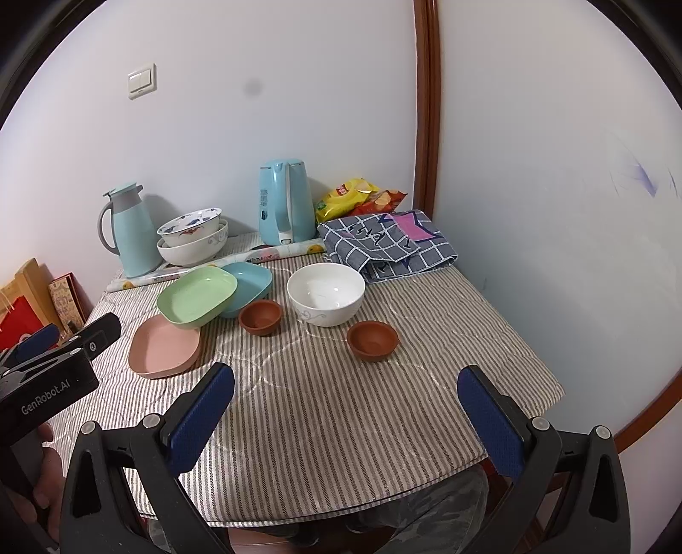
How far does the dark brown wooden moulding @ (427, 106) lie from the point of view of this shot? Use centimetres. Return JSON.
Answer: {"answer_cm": 60.3}
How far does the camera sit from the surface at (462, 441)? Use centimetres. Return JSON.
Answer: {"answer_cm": 25.7}
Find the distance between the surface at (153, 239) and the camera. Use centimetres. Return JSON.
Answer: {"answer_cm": 54.9}
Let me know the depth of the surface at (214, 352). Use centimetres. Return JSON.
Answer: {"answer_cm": 36.6}
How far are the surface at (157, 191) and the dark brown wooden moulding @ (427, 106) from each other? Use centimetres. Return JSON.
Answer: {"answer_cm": 81.5}
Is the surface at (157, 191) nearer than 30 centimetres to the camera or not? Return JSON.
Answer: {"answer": false}
